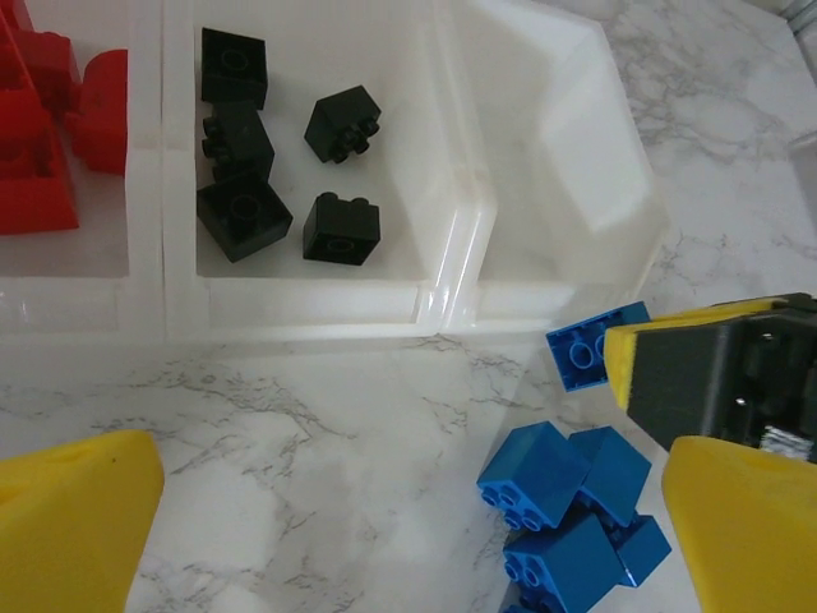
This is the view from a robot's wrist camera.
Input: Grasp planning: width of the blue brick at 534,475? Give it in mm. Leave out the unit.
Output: 41
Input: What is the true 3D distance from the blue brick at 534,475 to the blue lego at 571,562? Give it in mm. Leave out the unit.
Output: 41
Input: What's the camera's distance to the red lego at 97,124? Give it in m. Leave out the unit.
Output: 0.209
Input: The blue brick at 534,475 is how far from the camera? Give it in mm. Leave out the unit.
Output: 233
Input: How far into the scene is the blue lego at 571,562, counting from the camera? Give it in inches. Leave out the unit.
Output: 8.8
